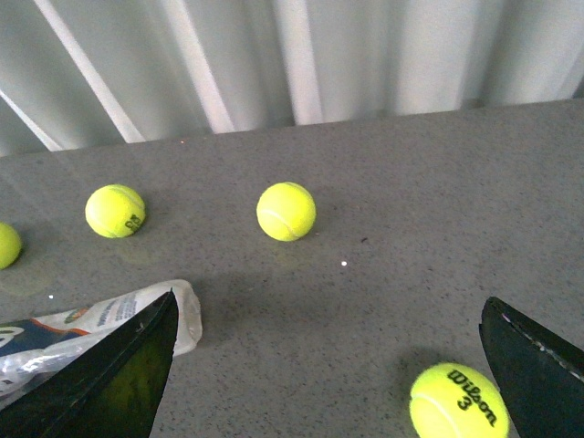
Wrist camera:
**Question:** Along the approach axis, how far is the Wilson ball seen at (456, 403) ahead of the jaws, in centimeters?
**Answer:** About 8.2 cm

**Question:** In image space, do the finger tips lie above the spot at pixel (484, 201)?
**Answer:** No

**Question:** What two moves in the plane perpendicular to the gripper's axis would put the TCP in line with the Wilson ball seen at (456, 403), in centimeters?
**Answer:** Right by 10.9 cm, down by 17.0 cm

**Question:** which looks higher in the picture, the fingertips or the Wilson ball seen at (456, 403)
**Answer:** The fingertips

